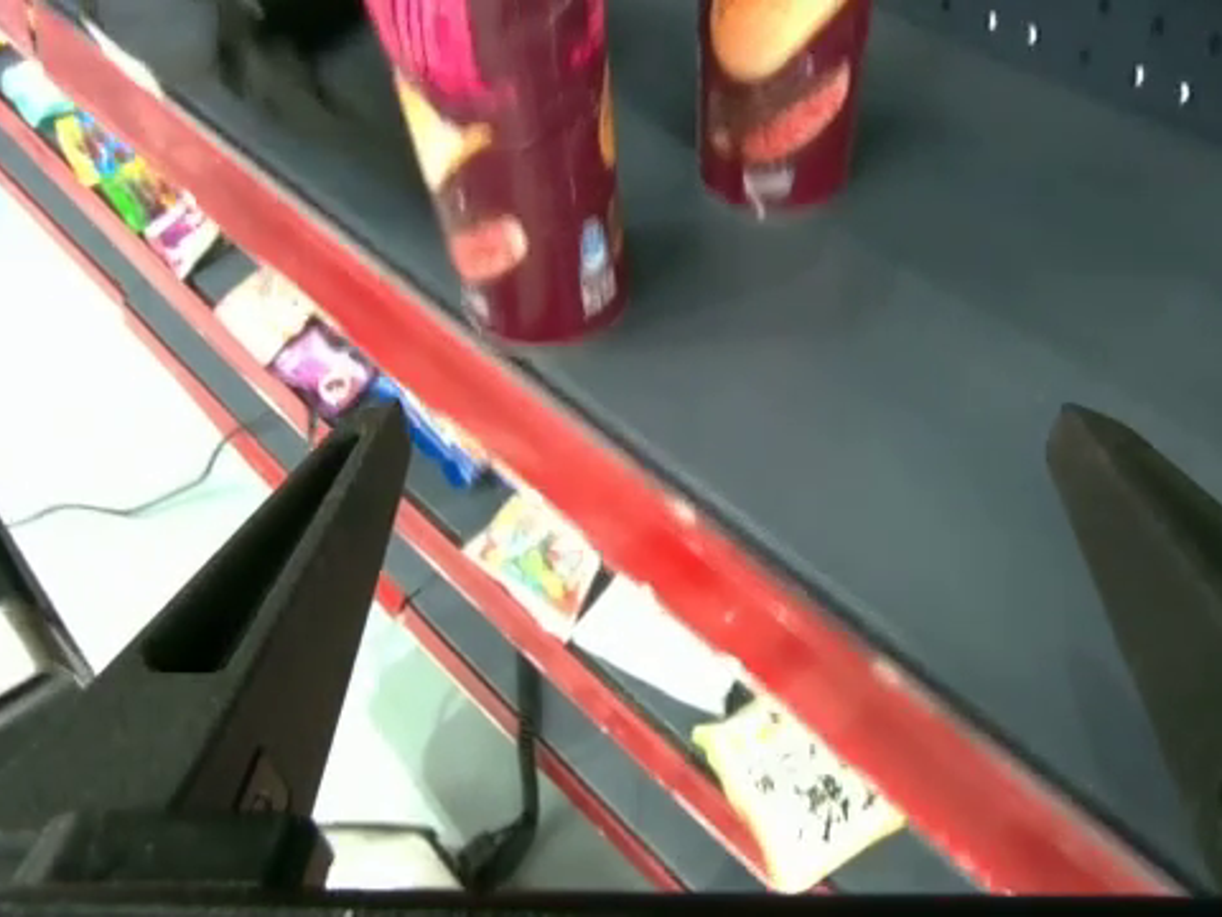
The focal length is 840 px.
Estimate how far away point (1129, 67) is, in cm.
37.6
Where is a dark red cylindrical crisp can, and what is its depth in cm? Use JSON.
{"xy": [780, 47], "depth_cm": 27.7}
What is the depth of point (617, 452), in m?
0.286
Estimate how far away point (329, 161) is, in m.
0.385
